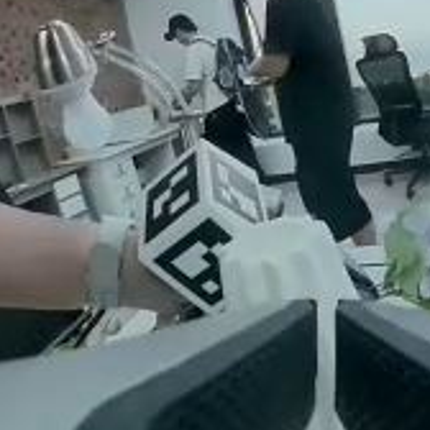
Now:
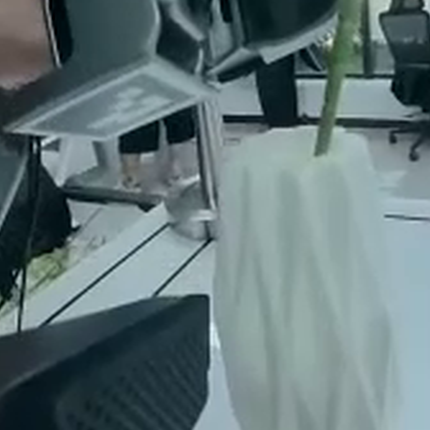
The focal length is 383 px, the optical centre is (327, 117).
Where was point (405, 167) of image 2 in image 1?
[403, 206]
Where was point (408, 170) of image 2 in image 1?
[405, 209]
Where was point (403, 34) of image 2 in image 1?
[381, 77]
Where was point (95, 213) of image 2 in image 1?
hidden
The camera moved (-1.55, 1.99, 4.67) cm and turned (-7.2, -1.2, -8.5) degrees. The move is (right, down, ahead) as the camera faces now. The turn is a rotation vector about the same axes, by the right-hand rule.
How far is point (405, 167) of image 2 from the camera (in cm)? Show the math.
In image 1: (403, 206)
Lens distortion: small
With the camera's turn undone = (403, 206) rotated by (7.2, 1.2, 8.5) degrees = (399, 167)
Parallax in x = 399 - 405 = -6 px, too small to triangulate
Depth ≈ 243.0 cm
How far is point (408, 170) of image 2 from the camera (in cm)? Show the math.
In image 1: (405, 209)
Lens distortion: small
With the camera's turn undone = (405, 209) rotated by (7.2, 1.2, 8.5) degrees = (401, 171)
Parallax in x = 401 - 408 = -7 px, too small to triangulate
Depth ≈ 240.7 cm
